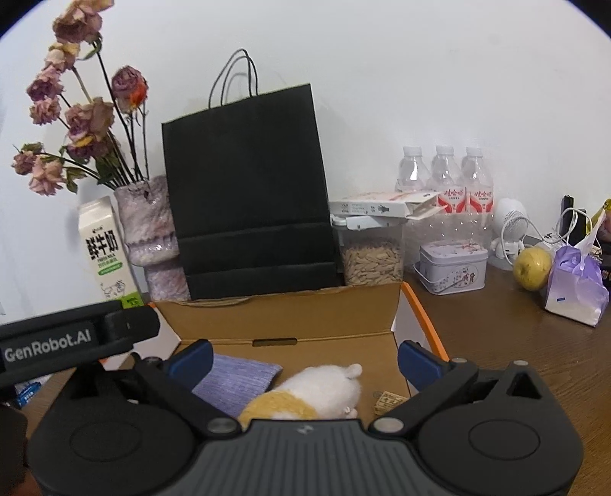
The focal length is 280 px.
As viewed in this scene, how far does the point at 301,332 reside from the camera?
1.144 ft

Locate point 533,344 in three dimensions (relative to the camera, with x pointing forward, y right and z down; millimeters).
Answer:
(258, 279, 85)

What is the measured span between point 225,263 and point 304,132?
23.7cm

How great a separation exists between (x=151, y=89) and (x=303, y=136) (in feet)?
1.246

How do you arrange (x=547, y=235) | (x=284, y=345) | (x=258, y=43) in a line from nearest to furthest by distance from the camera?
1. (x=284, y=345)
2. (x=258, y=43)
3. (x=547, y=235)

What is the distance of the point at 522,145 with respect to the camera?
0.409 metres

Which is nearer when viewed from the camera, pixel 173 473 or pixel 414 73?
pixel 173 473

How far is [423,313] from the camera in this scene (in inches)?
9.72

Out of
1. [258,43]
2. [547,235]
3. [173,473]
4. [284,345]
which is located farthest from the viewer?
[547,235]

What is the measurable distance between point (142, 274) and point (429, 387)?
0.566m

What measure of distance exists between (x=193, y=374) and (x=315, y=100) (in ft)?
1.582

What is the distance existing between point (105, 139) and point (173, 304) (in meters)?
0.285

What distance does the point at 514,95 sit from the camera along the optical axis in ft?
1.208

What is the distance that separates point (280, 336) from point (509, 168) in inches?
21.14

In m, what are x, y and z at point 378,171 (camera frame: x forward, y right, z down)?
(0.476, 0.129, -0.186)

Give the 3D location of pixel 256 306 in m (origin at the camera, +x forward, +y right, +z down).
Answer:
(0.340, -0.060, 0.038)

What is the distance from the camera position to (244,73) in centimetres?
41.7

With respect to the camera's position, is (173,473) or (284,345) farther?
(284,345)

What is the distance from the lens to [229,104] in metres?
0.352

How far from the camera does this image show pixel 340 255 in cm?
44.4

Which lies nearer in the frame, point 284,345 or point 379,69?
point 284,345

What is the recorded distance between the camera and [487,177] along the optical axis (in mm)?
418

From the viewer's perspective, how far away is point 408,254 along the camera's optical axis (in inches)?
18.08
